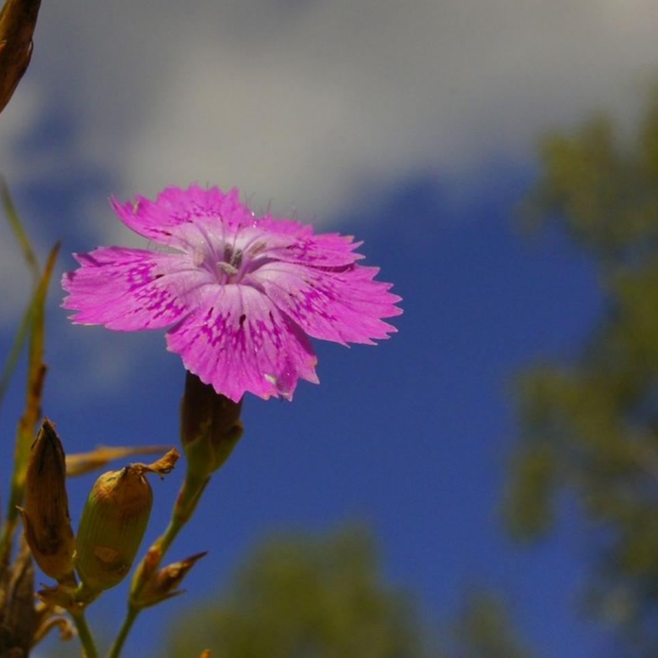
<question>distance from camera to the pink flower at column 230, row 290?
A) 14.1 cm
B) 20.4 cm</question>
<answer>A)</answer>
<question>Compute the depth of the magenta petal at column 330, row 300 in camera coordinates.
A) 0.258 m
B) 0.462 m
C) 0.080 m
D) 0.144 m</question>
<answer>D)</answer>
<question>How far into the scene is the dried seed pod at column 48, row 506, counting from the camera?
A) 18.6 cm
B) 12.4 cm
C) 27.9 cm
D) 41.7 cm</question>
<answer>B)</answer>
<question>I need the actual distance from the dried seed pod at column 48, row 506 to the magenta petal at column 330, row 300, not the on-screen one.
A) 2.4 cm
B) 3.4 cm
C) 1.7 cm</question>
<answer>B)</answer>
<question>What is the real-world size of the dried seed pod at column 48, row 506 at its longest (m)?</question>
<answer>0.013 m.</answer>
